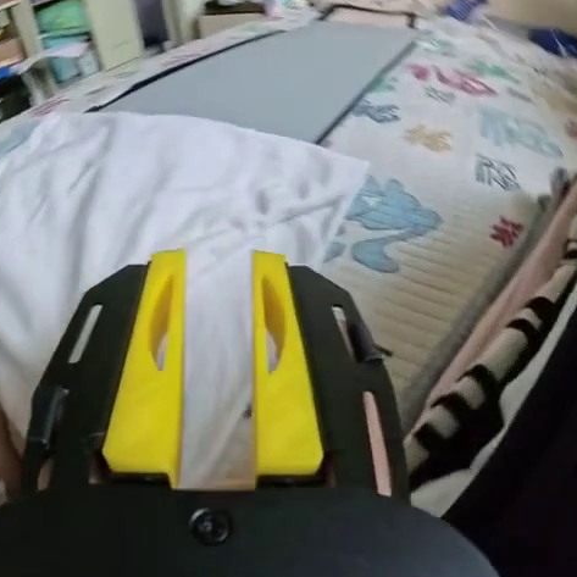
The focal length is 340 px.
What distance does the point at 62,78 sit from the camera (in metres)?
2.354

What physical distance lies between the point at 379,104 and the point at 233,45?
0.811 meters

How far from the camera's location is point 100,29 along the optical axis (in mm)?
2346

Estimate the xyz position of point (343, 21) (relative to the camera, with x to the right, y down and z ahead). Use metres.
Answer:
(0.367, -1.405, 1.514)

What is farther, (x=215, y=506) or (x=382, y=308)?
(x=382, y=308)

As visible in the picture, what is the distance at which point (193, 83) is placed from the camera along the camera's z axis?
76.2 cm

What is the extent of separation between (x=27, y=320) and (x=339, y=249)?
1.189 ft

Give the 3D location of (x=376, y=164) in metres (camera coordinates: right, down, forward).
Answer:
(0.139, -0.184, 0.499)

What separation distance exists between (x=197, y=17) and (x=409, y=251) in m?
3.147

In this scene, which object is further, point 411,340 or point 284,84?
point 284,84

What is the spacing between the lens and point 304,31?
4.245ft

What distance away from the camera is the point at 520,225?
41.3 cm

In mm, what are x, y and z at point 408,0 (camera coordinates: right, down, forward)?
(902, -1833, 1738)

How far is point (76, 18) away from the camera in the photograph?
211.5 cm

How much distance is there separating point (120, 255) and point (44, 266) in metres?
0.108

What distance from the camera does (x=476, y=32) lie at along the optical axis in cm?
143.8

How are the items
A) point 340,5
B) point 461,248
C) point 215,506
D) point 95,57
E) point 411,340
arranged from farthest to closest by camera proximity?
point 95,57 > point 340,5 > point 461,248 > point 411,340 > point 215,506

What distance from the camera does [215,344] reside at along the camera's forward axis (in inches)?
12.24

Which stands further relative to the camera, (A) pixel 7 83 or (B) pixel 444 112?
(A) pixel 7 83

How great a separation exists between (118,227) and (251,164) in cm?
20.6

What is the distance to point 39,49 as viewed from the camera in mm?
1971

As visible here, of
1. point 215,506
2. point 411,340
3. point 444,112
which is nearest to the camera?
point 215,506

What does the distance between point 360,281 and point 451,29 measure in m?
1.905
